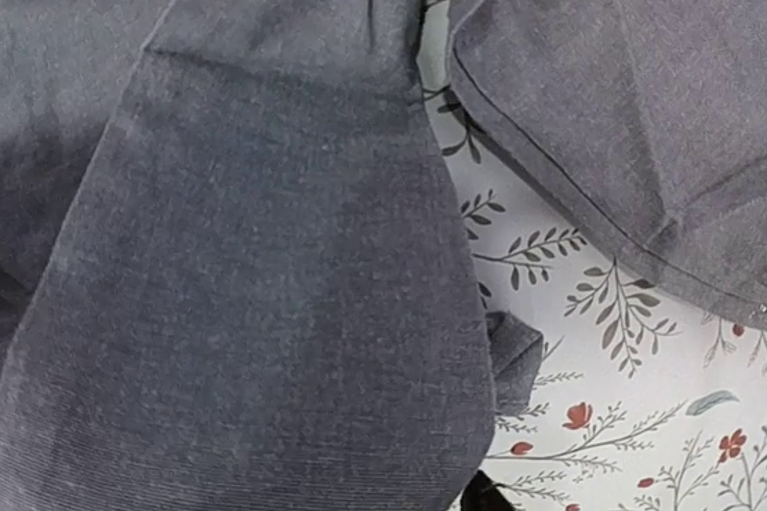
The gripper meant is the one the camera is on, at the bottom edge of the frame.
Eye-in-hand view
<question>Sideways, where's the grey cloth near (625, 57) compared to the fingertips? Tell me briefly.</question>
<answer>For the grey cloth near (625, 57): 8.9 cm to the right.</answer>
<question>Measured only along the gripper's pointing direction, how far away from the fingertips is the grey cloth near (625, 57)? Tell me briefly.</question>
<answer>8.5 cm from the fingertips.</answer>
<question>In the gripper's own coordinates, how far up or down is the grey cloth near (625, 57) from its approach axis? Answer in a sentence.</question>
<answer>The gripper's vertical error to the grey cloth near (625, 57), expressed in its own frame, is 9.1 cm up.</answer>
